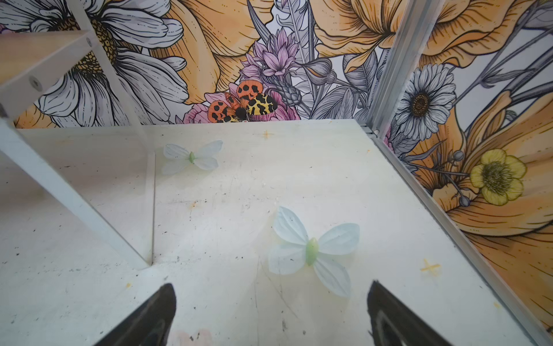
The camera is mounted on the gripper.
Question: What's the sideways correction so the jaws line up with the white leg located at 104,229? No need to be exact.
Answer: left by 13 cm

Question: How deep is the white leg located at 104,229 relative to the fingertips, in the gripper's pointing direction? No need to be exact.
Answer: 6 cm

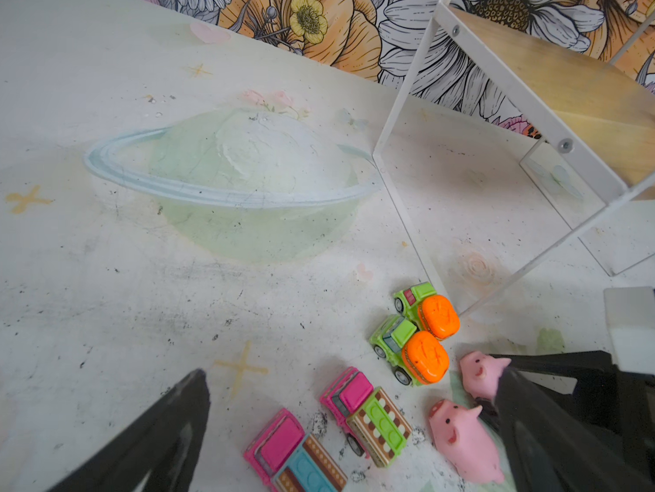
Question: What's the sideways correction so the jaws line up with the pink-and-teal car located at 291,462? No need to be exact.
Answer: left by 3 cm

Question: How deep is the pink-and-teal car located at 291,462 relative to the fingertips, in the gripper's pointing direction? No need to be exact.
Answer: 2 cm

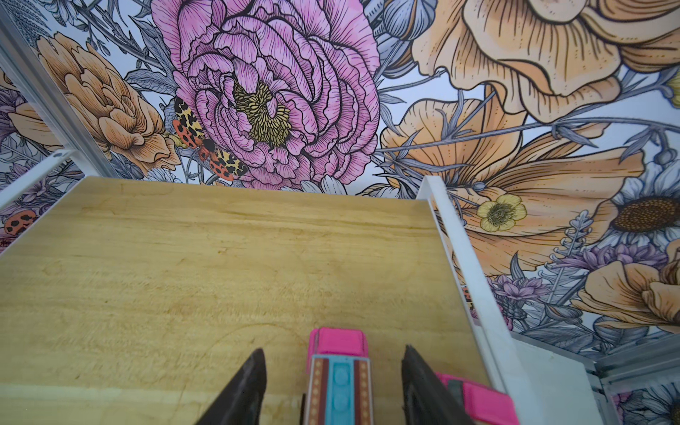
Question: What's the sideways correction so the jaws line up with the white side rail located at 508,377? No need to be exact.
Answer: right by 8 cm

